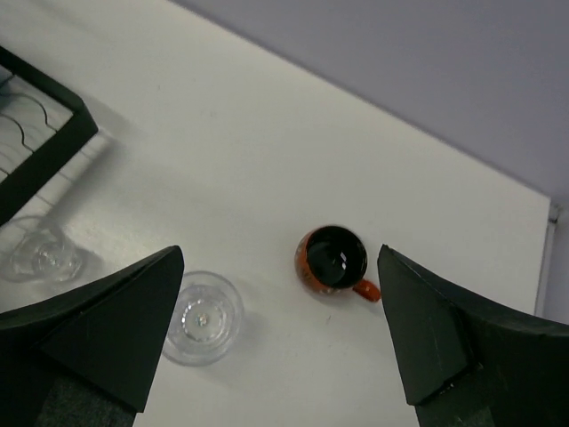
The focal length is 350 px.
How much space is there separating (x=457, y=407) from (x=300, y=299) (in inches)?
13.89

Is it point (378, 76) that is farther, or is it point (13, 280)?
point (378, 76)

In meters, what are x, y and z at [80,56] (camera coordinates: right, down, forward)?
(-0.291, -0.213, 0.476)

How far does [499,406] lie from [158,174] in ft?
1.437

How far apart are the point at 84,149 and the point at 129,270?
1.292 feet

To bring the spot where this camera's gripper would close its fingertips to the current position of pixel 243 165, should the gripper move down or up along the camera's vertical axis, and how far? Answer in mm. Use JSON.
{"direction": "up", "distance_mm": 81}

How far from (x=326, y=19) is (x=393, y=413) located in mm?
495

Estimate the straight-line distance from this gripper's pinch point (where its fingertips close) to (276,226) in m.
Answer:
0.301

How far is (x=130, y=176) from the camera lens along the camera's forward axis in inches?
17.10

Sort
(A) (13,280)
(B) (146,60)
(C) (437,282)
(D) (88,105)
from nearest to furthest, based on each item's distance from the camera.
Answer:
(C) (437,282)
(A) (13,280)
(D) (88,105)
(B) (146,60)

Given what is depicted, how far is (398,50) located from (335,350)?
0.385 meters

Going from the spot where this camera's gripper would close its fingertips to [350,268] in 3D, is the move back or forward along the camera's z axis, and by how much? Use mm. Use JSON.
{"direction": "forward", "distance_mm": 270}

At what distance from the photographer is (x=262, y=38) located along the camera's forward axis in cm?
53.2

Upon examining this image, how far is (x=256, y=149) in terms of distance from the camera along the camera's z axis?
18.93 inches

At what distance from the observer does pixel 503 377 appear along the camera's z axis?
0.061 m

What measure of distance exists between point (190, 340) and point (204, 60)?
387 mm

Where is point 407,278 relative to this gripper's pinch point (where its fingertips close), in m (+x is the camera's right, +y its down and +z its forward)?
(0.042, 0.003, -0.038)

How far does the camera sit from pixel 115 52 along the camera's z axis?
488 mm

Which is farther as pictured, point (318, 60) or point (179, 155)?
point (318, 60)

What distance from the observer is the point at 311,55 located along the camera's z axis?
0.519 meters

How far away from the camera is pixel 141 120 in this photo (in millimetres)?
462

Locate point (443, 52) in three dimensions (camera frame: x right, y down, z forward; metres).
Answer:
(0.187, -0.195, 0.427)

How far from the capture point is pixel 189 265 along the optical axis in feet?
1.357

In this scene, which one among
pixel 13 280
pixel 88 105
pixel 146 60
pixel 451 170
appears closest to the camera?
pixel 13 280

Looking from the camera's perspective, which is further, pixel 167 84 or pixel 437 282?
pixel 167 84

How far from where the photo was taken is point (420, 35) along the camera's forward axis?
0.421 m

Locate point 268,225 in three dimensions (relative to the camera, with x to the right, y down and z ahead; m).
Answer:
(-0.030, 0.018, 0.448)
